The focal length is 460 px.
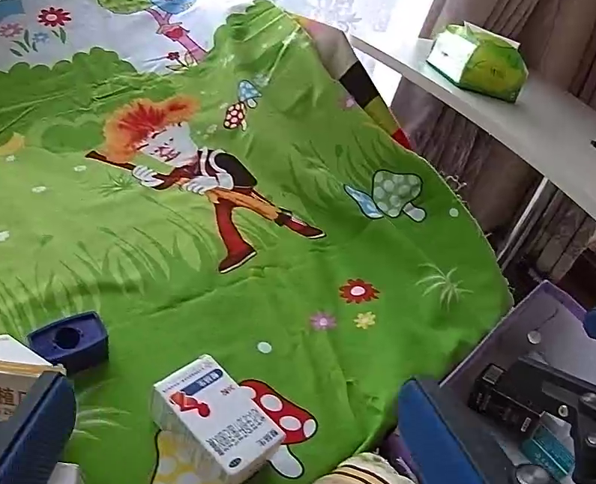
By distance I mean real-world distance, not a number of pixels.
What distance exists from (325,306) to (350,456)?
127mm

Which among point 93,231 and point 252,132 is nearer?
point 93,231

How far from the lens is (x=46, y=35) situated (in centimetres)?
48.2

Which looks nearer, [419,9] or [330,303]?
[330,303]

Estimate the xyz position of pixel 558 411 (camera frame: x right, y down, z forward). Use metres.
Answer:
(0.110, 0.068, 0.160)

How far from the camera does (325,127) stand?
493 millimetres

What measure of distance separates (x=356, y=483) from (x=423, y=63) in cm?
63.1

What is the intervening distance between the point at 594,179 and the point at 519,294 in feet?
3.93

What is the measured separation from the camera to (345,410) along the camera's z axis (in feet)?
0.98

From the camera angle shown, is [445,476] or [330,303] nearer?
[445,476]

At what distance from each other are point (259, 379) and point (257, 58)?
0.38 meters

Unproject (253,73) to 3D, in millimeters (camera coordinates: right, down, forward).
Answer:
(-49, -197, 513)

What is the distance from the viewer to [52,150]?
0.43 m

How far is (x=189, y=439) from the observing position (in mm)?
227

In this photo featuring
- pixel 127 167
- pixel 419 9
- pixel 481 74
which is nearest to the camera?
pixel 127 167

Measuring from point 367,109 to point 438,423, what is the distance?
433 millimetres

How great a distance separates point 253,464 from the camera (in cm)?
22.4

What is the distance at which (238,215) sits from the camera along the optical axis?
1.395 feet

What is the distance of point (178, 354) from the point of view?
300 mm

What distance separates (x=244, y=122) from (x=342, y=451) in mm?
354

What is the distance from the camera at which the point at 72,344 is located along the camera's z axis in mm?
264

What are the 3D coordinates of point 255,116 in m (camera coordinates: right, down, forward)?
(-0.044, -0.135, 0.484)

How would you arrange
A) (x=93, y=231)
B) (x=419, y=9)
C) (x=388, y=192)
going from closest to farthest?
(x=93, y=231), (x=388, y=192), (x=419, y=9)
